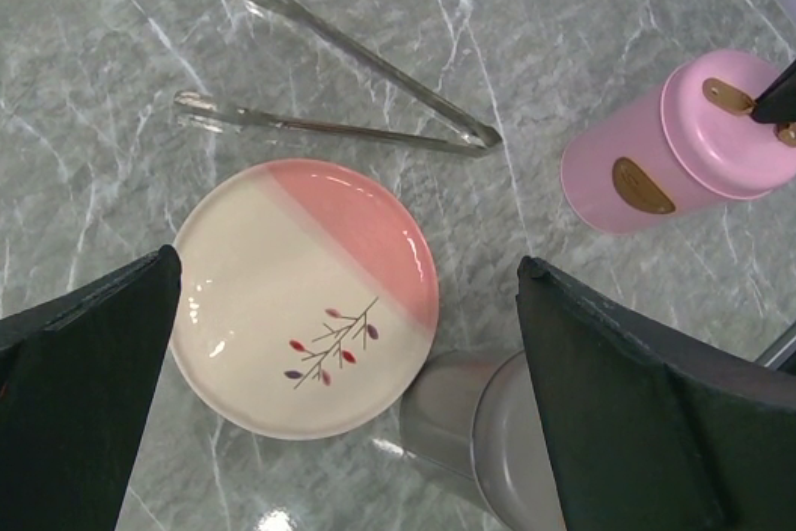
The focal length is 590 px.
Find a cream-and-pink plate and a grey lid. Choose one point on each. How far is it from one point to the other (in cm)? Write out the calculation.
Cream-and-pink plate: at (303, 332), depth ~ 44.3 cm
Grey lid: at (511, 463), depth ~ 29.8 cm
Difference in the image plane ~ 12.6 cm
Depth difference = 44.3 - 29.8 = 14.5 cm
Total distance = sqrt(difference in the image plane**2 + depth difference**2) = sqrt(12.6**2 + 14.5**2) = 19.2 cm
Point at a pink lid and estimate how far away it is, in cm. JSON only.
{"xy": [728, 151], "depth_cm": 39.2}
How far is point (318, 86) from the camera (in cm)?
50.9
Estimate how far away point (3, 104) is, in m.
0.441
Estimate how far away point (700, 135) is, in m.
0.396
